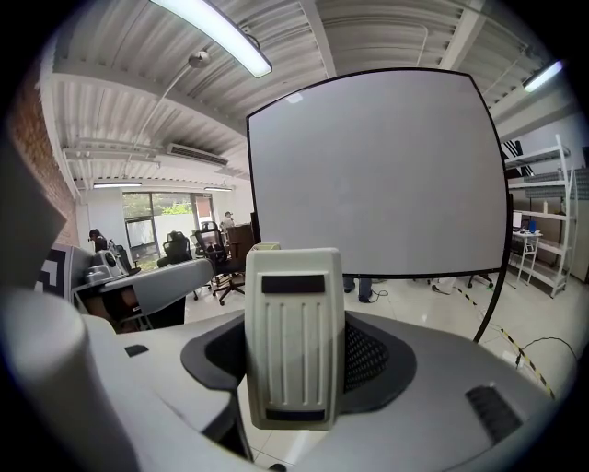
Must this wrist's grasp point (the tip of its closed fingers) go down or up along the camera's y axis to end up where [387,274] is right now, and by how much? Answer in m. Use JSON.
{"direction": "down", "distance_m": 0.091}

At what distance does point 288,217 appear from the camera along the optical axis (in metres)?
0.602

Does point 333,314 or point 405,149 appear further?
point 405,149

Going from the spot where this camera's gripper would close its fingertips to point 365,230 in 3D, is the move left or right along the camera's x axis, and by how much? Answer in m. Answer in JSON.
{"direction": "right", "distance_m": 0.261}

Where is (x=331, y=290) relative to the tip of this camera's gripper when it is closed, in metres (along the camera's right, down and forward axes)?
(0.026, -0.023, -0.035)

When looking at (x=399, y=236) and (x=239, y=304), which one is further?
(x=239, y=304)

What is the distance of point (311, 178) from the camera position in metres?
0.525

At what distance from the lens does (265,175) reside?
61.6 cm

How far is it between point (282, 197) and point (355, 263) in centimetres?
40.9

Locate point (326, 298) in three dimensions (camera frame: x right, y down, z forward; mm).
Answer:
(16, 33, 71)

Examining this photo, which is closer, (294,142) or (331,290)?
(331,290)

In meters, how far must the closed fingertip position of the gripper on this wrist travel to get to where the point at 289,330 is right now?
0.038

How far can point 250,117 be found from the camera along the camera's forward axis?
0.600 m

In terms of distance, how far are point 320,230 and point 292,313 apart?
19.46 inches

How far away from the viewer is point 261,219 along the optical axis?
26.40 inches

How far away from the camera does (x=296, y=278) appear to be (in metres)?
0.071

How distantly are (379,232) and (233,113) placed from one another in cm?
267.2

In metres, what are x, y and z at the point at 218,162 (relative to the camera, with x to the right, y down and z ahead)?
(-1.649, -1.572, 2.530)

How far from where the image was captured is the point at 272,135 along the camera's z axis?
1.846ft

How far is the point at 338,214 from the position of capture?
50.8 cm

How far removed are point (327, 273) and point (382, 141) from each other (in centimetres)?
55.4

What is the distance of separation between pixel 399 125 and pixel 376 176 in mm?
217

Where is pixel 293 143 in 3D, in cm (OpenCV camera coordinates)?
(-1.3, -39.8, 52.8)

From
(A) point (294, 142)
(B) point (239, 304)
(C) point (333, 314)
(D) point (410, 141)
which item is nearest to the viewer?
(C) point (333, 314)

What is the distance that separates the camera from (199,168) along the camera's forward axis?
8.130 ft

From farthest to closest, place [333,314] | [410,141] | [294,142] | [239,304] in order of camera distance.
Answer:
[239,304] > [294,142] > [410,141] > [333,314]
